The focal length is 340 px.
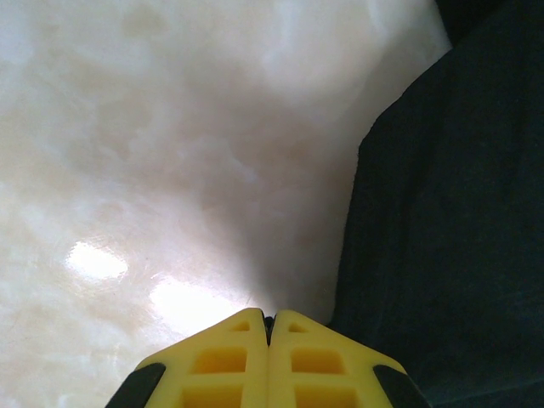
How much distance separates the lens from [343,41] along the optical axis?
0.127m

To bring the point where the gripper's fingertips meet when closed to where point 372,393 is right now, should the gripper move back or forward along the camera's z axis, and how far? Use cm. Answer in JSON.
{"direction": "back", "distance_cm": 3.8}

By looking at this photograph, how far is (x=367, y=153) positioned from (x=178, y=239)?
0.277 ft

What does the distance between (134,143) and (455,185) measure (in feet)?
0.409

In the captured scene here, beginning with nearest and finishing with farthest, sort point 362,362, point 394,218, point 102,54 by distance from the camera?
point 362,362 → point 102,54 → point 394,218

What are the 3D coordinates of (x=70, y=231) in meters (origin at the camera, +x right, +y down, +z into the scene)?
(-0.074, 0.009, 0.126)

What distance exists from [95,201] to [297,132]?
8.2 centimetres

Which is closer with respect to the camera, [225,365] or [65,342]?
[225,365]

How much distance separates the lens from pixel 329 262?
146 mm

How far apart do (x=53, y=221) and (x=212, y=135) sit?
0.221 ft

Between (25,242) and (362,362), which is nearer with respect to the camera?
(362,362)

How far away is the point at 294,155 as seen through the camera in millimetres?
134

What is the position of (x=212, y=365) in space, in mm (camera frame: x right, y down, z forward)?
(-12, 35, 73)

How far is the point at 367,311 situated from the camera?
13.8 cm

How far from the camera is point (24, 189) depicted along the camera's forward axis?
0.120 metres

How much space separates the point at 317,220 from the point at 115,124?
0.284 ft

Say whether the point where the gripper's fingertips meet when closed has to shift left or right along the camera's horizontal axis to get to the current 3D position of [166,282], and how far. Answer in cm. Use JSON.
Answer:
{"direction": "left", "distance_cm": 4.2}

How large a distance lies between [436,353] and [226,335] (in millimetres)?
120

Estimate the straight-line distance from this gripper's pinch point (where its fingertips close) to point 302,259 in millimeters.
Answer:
53

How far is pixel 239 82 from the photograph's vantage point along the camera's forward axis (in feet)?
0.408

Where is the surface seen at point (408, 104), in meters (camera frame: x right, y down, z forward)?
(0.057, -0.041, 0.134)

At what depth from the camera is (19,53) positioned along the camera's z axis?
0.365ft

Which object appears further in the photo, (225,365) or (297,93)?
(297,93)

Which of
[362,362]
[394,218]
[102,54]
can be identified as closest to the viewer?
[362,362]

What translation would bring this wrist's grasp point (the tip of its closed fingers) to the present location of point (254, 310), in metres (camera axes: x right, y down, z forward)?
(-0.004, -0.006, -0.004)

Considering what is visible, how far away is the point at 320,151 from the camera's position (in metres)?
0.135

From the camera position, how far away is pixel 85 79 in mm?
116
